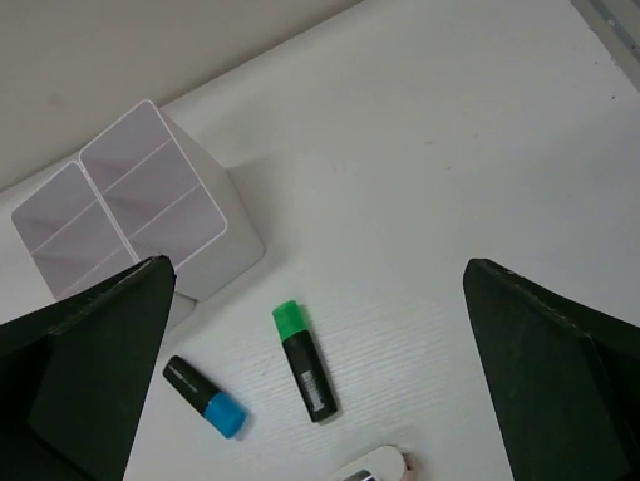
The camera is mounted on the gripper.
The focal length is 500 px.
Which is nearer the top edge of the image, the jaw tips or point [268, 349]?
the jaw tips
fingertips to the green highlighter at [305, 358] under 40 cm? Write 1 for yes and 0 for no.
1
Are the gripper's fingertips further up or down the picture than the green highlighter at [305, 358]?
up
